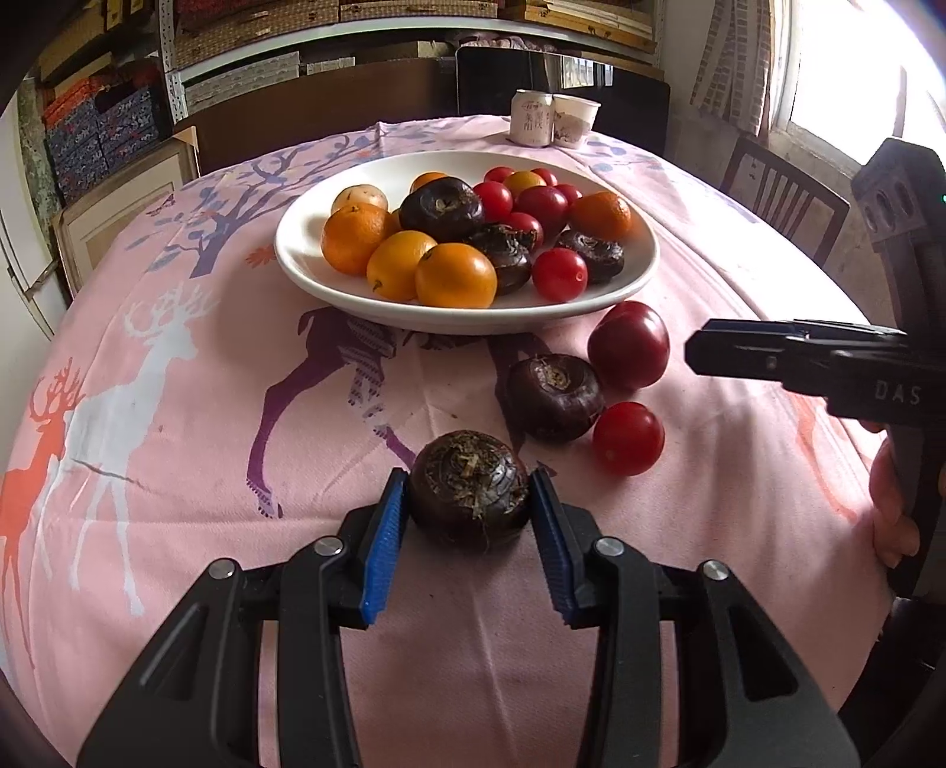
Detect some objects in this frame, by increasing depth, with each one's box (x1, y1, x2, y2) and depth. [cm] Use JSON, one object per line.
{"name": "red cherry tomato", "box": [592, 402, 665, 476], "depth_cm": 12.4}
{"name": "small orange citrus fruit", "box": [416, 243, 497, 308], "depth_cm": 14.9}
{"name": "small orange citrus fruit", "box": [367, 230, 437, 302], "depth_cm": 16.8}
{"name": "red cherry tomato", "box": [532, 248, 588, 303], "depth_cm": 17.6}
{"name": "small orange citrus fruit", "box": [321, 203, 395, 276], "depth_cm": 17.8}
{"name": "white oval plate", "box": [275, 151, 659, 335], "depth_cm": 20.3}
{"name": "red cherry tomato", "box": [473, 181, 513, 223], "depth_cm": 20.3}
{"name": "red cherry tomato", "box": [503, 211, 544, 251], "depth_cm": 20.3}
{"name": "white can", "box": [509, 89, 553, 148], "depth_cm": 40.8}
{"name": "white paper cup", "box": [553, 94, 601, 149], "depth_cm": 41.2}

